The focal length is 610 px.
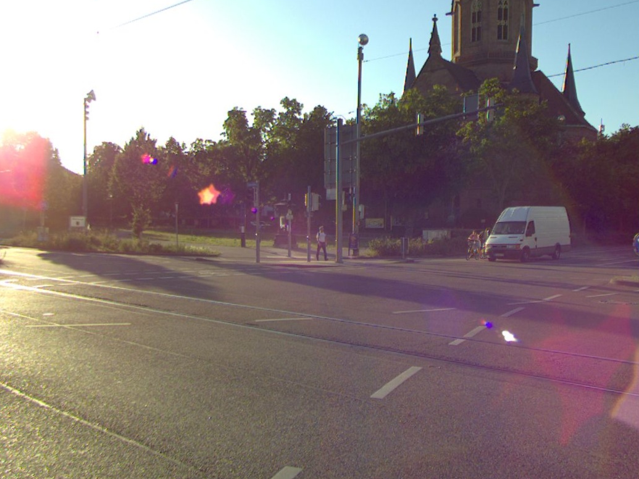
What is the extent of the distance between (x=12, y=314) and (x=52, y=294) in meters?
2.87

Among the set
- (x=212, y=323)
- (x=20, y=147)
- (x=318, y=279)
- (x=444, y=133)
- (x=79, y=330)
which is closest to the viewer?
(x=79, y=330)

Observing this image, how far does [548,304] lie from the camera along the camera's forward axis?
12.0 meters

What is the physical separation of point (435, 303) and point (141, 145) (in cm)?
2965

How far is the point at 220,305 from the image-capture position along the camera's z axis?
11.0 meters

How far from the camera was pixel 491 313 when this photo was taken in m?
10.6

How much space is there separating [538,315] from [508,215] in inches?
848

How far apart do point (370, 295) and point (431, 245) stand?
26085 millimetres

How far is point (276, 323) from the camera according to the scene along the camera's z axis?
30.7 ft

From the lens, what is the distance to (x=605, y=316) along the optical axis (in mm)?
10456

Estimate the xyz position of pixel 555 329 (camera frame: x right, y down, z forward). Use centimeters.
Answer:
(345, 127, 897)

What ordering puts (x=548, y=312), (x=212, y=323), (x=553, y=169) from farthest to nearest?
(x=553, y=169) → (x=548, y=312) → (x=212, y=323)

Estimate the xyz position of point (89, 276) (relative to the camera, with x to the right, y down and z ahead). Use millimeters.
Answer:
(-6081, 949, 16241)

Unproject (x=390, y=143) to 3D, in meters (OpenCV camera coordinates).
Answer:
(6.72, -8.70, 57.75)

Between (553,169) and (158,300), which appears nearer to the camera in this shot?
(158,300)

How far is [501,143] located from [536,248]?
15.6 m

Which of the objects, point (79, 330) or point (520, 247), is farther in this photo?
point (520, 247)

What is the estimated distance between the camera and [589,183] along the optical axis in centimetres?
5943

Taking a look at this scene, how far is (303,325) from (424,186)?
171 feet

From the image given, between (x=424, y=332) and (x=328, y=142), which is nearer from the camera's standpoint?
(x=424, y=332)

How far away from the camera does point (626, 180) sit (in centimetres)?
6372

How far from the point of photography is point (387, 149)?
59304 millimetres

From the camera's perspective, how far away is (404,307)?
440 inches
